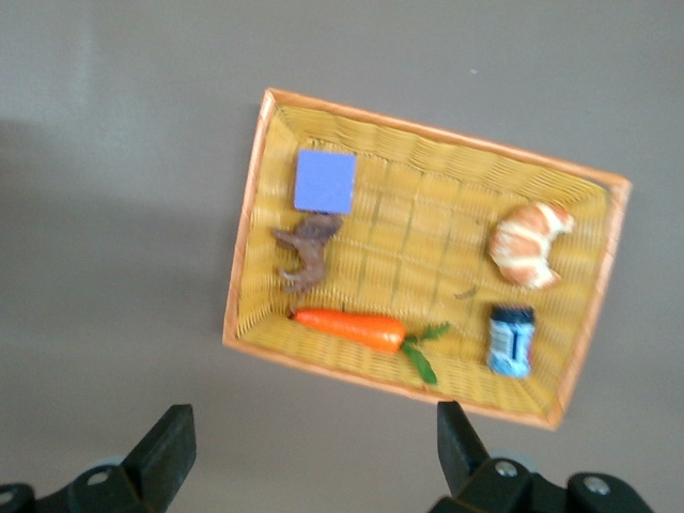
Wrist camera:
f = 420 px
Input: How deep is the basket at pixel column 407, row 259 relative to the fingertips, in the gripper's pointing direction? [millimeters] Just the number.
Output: 341
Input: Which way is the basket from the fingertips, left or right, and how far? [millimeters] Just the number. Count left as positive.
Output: -90
